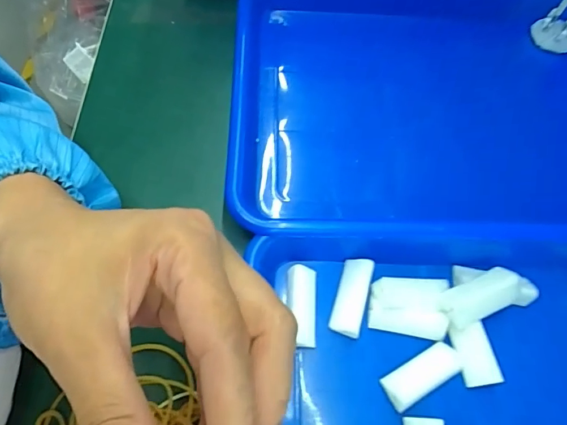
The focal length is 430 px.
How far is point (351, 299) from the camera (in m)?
0.263
